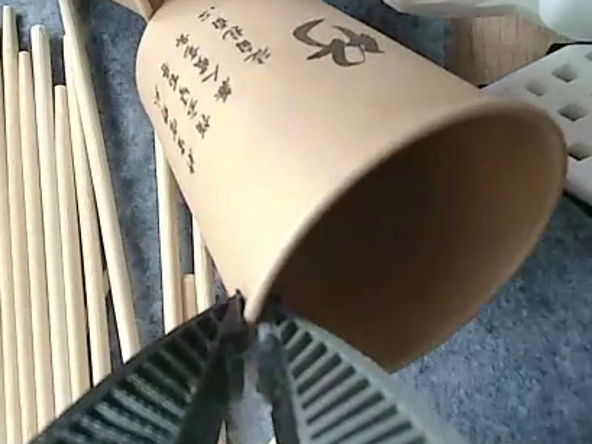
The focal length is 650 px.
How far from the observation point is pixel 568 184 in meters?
0.17

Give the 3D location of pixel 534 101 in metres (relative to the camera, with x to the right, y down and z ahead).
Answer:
(0.060, -0.030, 0.167)

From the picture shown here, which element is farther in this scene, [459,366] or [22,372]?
[22,372]

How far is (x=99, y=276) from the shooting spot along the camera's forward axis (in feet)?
0.66

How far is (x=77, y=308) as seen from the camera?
20.1cm

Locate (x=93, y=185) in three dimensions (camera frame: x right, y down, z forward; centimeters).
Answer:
(-6.5, -1.2, 20.7)

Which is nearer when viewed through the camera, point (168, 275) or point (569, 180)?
point (569, 180)

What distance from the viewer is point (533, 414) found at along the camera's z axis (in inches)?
6.90

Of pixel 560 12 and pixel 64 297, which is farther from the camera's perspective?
pixel 64 297

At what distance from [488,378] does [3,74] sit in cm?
18.2

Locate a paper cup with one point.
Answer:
(345, 197)

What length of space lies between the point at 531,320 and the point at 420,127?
0.09m

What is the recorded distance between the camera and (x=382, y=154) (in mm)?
111

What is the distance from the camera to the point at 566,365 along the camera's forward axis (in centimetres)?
17.5

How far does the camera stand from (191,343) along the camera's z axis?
114 millimetres

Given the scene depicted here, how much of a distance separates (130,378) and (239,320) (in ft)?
0.09

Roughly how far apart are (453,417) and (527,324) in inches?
1.25

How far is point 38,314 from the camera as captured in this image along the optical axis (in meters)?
0.20
